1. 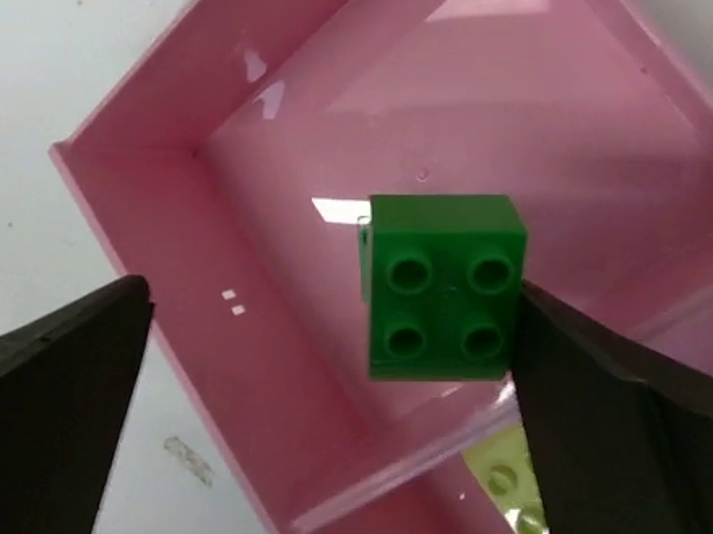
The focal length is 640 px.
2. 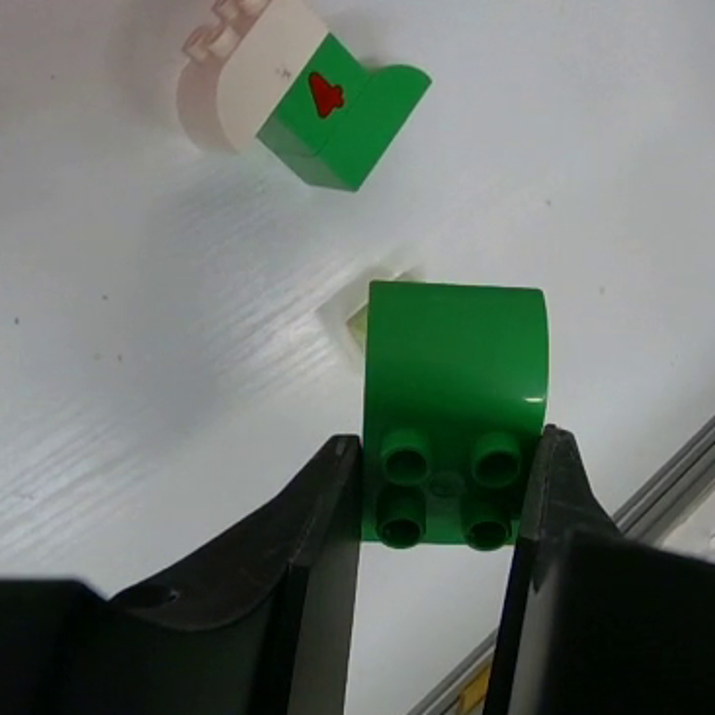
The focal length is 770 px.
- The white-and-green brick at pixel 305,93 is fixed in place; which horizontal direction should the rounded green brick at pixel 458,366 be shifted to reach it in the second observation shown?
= left
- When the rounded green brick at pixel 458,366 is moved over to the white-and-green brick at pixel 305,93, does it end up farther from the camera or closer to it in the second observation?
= farther
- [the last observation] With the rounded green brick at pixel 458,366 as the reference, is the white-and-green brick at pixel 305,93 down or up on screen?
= up
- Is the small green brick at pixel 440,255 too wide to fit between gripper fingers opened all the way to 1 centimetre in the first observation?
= Yes
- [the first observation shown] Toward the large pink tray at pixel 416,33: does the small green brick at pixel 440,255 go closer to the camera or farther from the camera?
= farther
